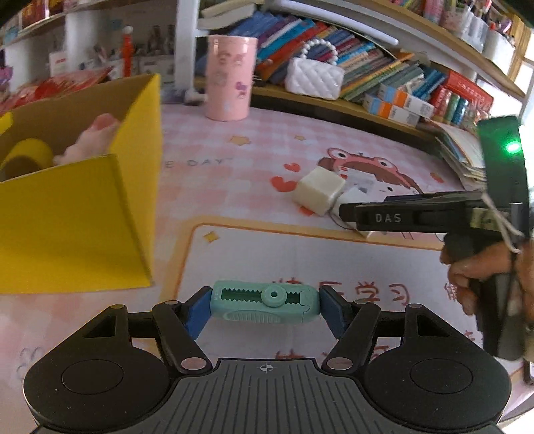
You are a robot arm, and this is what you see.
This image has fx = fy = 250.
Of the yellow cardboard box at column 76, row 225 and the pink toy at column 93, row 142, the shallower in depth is the yellow cardboard box.
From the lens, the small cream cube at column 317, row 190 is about 26.5cm away.
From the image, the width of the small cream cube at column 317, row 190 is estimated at 4.5cm.
